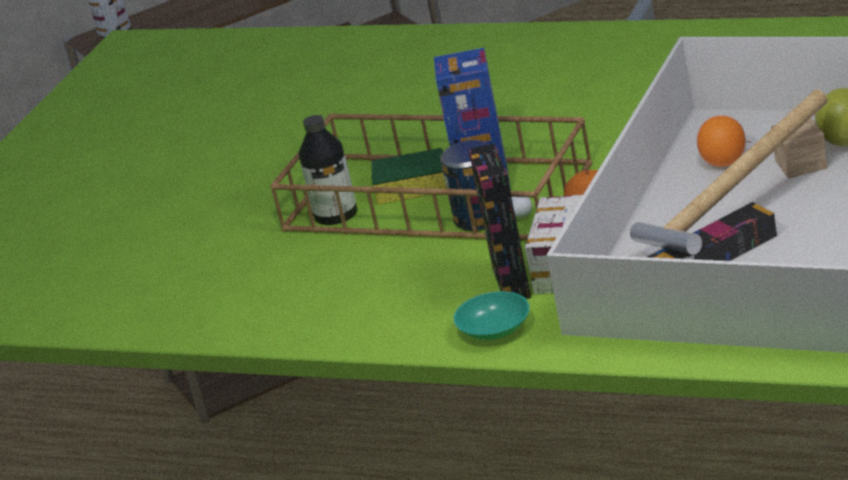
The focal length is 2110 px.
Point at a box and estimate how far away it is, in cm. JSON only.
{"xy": [499, 220], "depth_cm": 271.4}
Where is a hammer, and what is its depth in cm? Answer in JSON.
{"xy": [725, 183], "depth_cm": 277.9}
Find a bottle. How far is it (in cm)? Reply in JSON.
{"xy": [325, 171], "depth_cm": 300.6}
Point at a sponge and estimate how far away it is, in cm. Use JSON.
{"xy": [408, 174], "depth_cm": 305.6}
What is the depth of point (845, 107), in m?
2.909
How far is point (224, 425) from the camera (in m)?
4.327
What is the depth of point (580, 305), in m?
2.653
